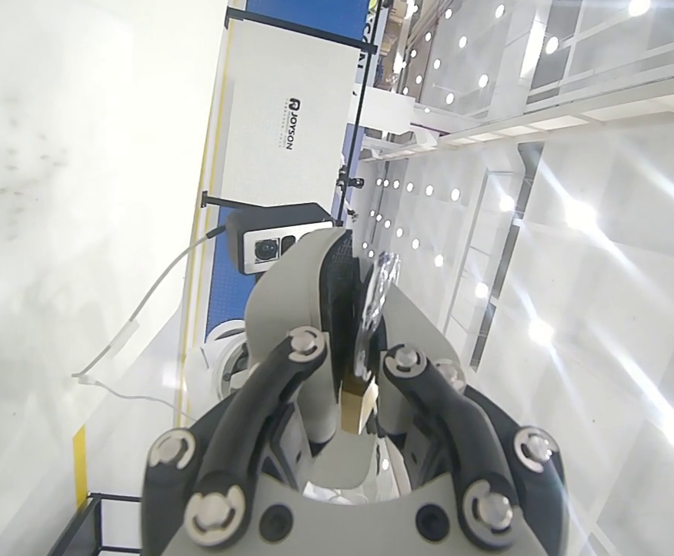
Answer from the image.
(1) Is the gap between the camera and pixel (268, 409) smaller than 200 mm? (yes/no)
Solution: Yes.
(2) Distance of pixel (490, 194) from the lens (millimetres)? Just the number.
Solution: 5511
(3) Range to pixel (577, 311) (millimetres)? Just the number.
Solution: 4223
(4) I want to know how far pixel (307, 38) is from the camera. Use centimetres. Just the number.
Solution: 259.3
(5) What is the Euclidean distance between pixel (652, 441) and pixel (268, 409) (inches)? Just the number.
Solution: 205.1
